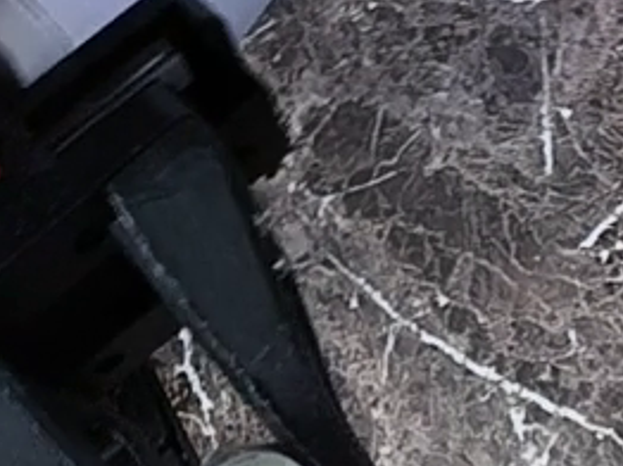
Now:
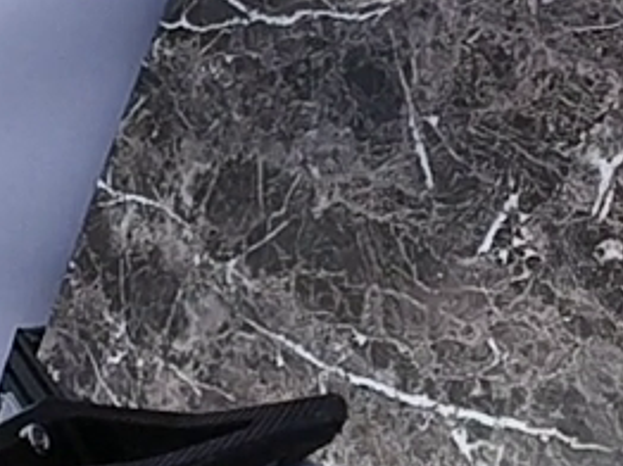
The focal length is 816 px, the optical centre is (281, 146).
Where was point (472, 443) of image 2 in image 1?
[527, 424]
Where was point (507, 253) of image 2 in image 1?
[608, 253]
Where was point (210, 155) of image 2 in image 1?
[330, 91]
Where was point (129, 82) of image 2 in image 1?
[261, 3]
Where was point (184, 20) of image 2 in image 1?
out of view
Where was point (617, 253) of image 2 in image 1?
out of view
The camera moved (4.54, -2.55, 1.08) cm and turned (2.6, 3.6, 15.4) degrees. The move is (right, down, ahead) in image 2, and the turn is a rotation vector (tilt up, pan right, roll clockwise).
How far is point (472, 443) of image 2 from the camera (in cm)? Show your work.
Match in image 1: (527, 424)
Lens distortion: too large to triangulate
Depth ≈ 41.1 cm
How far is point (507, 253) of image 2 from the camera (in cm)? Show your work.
Match in image 1: (608, 253)
Lens distortion: too large to triangulate
Depth ≈ 42.6 cm
